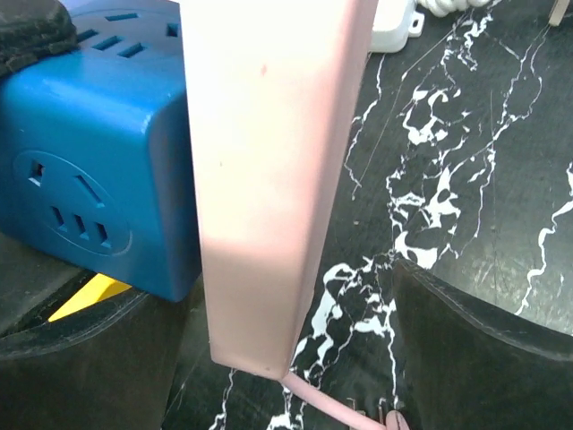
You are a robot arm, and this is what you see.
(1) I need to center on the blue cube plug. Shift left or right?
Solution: Left.
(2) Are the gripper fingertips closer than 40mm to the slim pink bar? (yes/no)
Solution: No.
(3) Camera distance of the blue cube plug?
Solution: 74mm.
